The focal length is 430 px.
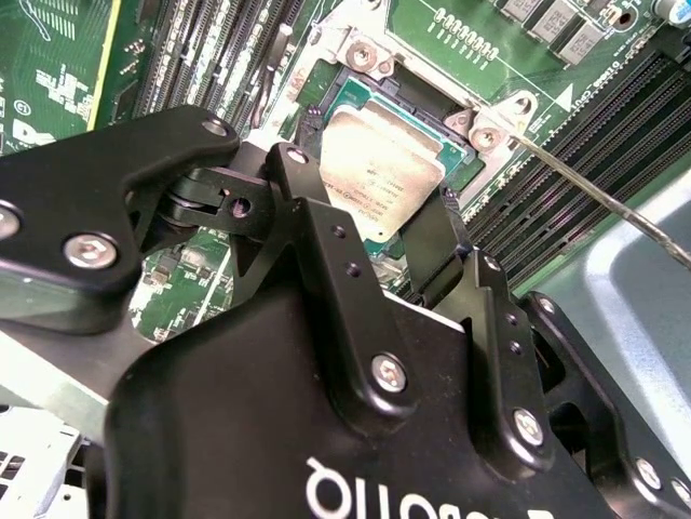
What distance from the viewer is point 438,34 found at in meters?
0.120

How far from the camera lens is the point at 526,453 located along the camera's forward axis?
70mm

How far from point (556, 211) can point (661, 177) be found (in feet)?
0.116

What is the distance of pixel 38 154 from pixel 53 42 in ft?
0.265

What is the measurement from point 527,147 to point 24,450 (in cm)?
27.0

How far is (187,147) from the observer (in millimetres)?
94

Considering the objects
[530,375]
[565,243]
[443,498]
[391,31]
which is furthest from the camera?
[565,243]

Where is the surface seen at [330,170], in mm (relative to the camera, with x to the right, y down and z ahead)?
(-4, -29, 140)

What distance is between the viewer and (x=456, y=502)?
0.064 m

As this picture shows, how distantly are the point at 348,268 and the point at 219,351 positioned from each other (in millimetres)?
31

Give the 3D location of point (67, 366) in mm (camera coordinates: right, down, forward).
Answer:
(-39, 15, 60)

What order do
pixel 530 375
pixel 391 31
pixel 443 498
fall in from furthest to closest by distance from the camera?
1. pixel 391 31
2. pixel 530 375
3. pixel 443 498

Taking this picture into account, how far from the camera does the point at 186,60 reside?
0.126 meters

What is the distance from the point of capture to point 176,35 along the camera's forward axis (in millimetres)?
122

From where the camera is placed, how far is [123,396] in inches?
2.25

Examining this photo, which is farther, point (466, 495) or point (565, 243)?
point (565, 243)

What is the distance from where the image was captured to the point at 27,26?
0.411 feet

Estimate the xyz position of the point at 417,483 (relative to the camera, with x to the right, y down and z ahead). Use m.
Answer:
(0.011, 0.033, 0.063)

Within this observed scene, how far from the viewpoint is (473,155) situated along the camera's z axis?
0.465ft

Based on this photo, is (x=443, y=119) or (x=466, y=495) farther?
(x=443, y=119)

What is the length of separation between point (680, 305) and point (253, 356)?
5.36 inches

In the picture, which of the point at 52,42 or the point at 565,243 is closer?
the point at 52,42

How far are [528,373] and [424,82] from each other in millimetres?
87
